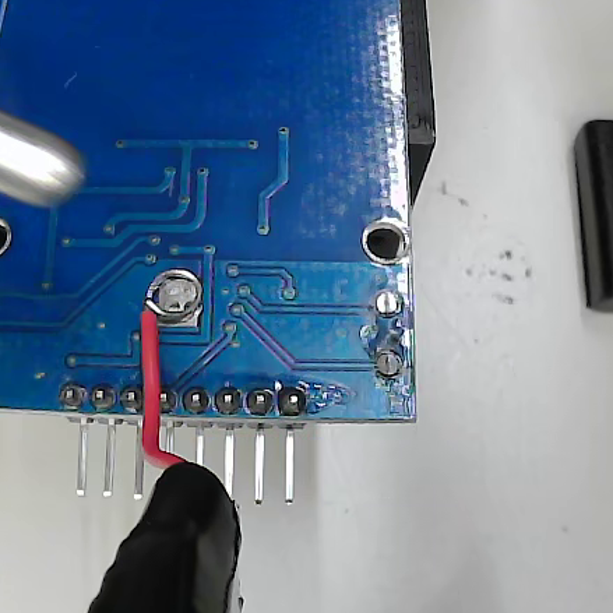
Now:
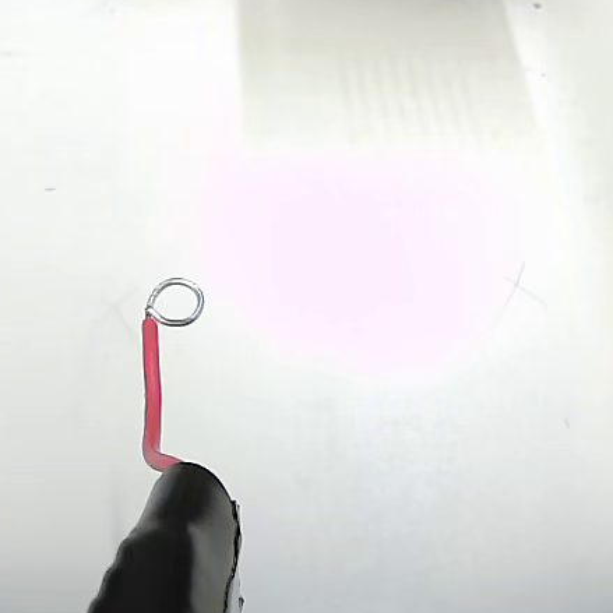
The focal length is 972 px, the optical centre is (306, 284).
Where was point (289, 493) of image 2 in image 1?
out of view
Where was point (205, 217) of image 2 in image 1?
out of view
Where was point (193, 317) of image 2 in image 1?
out of view
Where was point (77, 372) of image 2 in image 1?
out of view
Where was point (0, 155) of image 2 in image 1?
out of view
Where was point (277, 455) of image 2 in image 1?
out of view
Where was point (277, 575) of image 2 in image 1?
out of view
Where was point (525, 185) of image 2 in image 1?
out of view
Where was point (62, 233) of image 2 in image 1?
out of view
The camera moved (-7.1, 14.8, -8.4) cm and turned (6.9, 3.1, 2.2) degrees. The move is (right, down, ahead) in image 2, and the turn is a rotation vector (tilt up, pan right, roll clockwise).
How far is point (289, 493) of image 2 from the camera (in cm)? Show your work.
Match in image 1: out of view, so can't triangulate
Depth ≈ 23.4 cm
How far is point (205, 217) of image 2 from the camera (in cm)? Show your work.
Match in image 1: out of view, so can't triangulate
Depth ≈ 26.6 cm
